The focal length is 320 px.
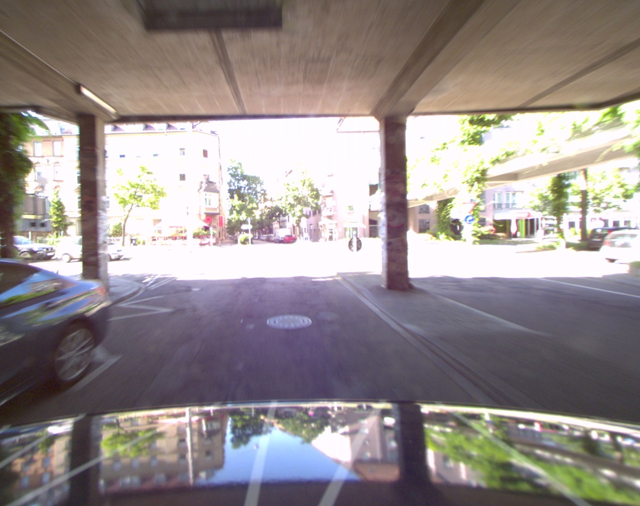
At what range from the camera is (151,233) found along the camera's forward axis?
36.5 meters

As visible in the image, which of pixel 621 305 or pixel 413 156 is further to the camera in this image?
pixel 413 156

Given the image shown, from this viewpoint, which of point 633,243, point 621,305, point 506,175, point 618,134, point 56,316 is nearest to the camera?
point 56,316

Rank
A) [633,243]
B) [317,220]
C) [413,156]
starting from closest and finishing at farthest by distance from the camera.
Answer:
[633,243] < [413,156] < [317,220]

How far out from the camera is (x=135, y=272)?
1378cm

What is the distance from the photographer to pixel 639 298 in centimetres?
905

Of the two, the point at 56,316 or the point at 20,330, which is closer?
the point at 20,330

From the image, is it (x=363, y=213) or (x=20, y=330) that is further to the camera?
(x=363, y=213)

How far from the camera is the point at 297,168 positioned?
43.6 m

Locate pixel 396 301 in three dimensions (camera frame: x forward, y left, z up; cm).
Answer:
(773, -168, -109)

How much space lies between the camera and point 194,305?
7527 mm

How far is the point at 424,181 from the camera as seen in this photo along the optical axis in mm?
26601

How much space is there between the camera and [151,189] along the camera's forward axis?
31210mm

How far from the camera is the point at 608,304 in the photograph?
831 cm

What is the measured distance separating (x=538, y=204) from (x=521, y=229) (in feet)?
41.0

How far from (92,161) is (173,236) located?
32.0 metres

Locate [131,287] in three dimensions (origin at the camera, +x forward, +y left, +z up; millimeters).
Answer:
(9983, 6344, -1167)

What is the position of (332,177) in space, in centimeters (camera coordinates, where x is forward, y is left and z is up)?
(4494, -149, 1059)

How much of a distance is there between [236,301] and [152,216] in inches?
1598

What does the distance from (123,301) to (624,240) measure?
1956cm

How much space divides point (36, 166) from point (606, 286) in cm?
1709

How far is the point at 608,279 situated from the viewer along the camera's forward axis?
11.6m

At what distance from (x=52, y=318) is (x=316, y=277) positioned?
9.57 metres
